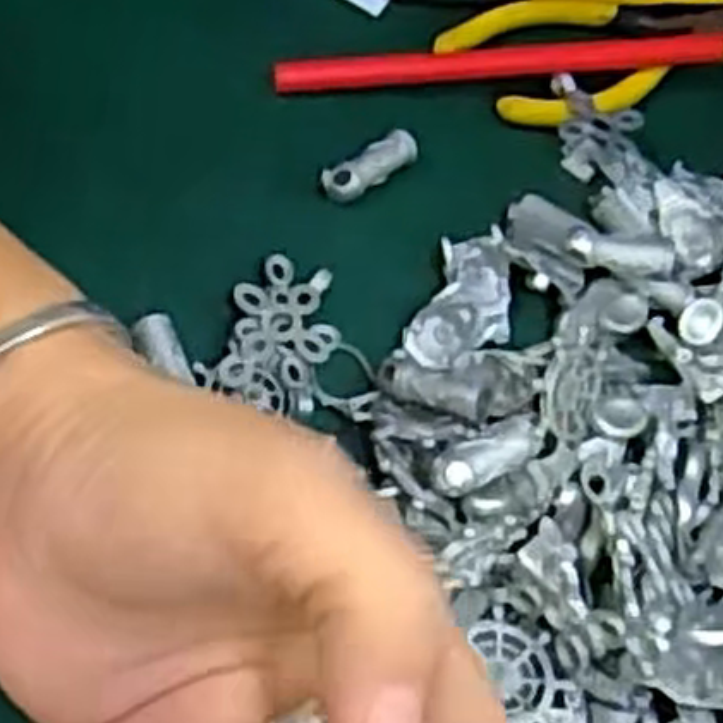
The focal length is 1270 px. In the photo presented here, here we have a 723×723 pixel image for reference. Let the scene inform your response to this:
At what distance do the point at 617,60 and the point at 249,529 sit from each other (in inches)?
10.14

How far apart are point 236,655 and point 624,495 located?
0.395 feet

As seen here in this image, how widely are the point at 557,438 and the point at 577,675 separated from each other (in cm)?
5.7

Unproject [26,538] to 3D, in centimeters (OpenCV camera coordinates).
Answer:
(-5.9, 3.1, 22.1)

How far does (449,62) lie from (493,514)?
0.153 meters

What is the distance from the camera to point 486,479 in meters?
0.316

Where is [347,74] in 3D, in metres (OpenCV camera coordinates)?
(-0.004, -0.088, 0.385)

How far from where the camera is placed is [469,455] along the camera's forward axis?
1.029 feet

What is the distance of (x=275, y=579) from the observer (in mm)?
201

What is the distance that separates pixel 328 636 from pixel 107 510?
0.142 feet

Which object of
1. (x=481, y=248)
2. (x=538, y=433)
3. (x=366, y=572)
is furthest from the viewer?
(x=481, y=248)

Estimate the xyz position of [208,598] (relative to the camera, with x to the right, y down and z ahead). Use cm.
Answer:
(-2.6, 4.0, 21.8)

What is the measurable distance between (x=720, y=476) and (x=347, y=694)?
6.65 inches

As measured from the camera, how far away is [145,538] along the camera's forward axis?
209 millimetres

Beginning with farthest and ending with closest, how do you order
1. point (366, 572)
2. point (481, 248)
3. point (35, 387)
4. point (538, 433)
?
1. point (481, 248)
2. point (538, 433)
3. point (35, 387)
4. point (366, 572)

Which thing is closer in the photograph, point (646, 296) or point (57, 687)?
point (57, 687)

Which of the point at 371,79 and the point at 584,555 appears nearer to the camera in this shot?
the point at 584,555

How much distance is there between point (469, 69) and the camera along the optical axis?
1.292ft

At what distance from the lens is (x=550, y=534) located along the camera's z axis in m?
0.316

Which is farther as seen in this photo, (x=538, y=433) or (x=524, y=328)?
(x=524, y=328)

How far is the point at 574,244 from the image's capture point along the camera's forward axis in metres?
0.366

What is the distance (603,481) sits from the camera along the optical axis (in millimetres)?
320

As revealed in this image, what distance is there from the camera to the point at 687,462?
0.338 meters
